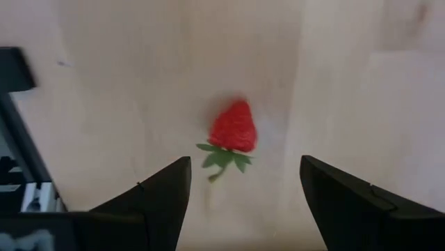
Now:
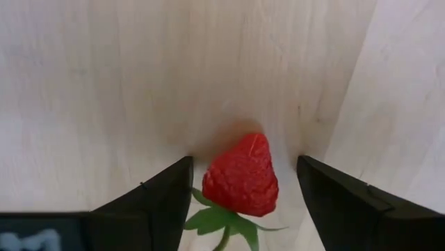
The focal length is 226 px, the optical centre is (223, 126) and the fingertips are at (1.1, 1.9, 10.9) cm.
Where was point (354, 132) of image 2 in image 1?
[303, 89]
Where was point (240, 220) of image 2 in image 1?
[233, 155]
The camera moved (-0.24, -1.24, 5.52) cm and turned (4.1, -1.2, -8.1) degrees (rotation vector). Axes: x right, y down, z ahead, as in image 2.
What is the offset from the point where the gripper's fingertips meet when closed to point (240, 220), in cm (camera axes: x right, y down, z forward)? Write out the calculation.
In image 1: (233, 155)
Lens distortion: small
With the camera's turn undone = (233, 155) rotated by (-4.1, 1.2, 8.1) degrees = (232, 173)
Shift in y = 173 - 220 = -47 px
Pixels from centre = 173 - 126 = 47 px
Depth = (focal length * move down - pixels from centre * move ahead) / shift = (226 * (-1.24) - 47 * 5.52) / (-47) = (-280.24 - 259.44) / (-47) = -539.68 / (-47) = 11.5 cm
Right of the camera = (x - centre x) * depth / focal length = (240 - 223) * 11.5 / 226 = 0.9 cm
Down from the camera = (y - centre y) * depth / focal length = (220 - 126) * 11.5 / 226 = 4.8 cm
From the fingertips = (right, down, depth) - fingertips = (0.9, 4.8, 11.5) - (1.1, 1.9, 10.9) = (-0.2, 2.9, 0.6) cm
Would closing now pinch that exact spot? no
